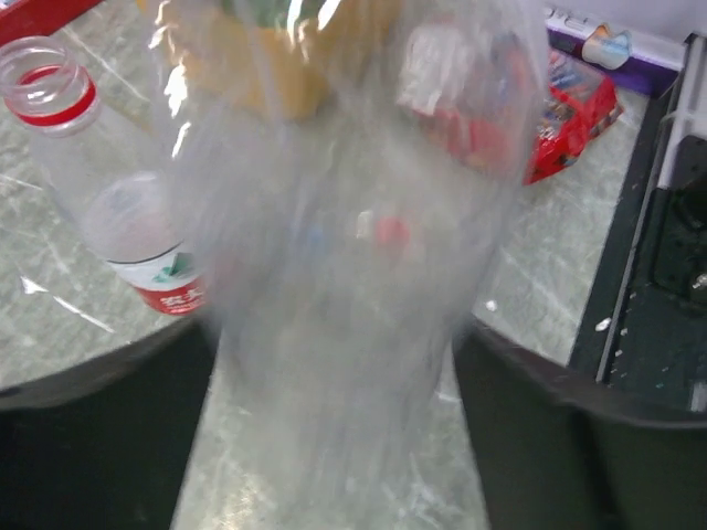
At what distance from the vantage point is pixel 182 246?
9.60 inches

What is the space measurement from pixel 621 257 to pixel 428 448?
25.3cm

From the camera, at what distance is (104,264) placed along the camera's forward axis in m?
0.368

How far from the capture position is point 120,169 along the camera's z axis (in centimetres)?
19.3

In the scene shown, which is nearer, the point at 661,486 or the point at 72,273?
the point at 661,486

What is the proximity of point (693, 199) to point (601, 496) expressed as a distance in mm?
453

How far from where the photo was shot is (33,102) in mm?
158

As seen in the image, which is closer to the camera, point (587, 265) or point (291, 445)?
point (291, 445)

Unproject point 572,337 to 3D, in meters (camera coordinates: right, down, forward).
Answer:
(0.183, 0.058, 0.356)

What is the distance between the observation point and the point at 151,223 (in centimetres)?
22.0

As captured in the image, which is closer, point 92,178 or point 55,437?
point 55,437

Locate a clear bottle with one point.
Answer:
(337, 277)

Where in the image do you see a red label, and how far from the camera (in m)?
[172, 298], 0.276 m

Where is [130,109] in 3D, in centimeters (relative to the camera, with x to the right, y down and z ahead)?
(-23.1, -16.5, 44.8)

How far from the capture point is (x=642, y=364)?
346mm

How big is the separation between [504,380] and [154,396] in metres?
0.078

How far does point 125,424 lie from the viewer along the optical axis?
83mm

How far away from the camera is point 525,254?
38.9 centimetres

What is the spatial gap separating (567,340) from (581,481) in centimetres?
31.9
